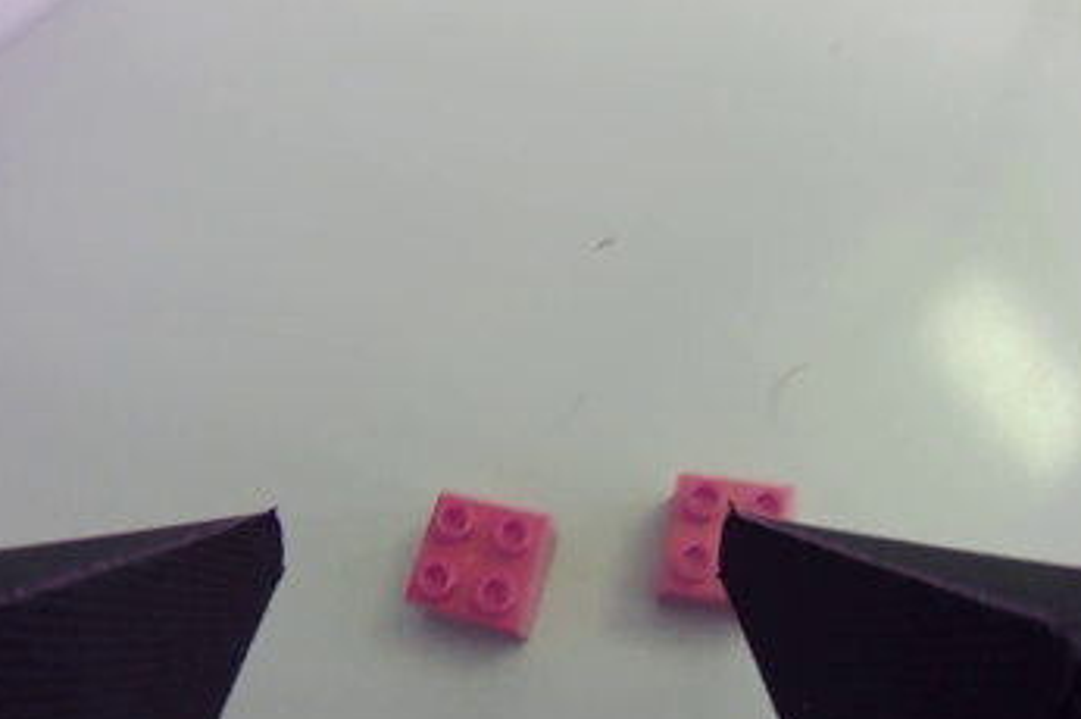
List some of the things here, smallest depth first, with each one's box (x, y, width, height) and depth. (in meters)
1. pink toy brick: [656, 475, 138, 131]; 0.169 m
2. pink toy brick: [406, 491, 150, 150]; 0.178 m

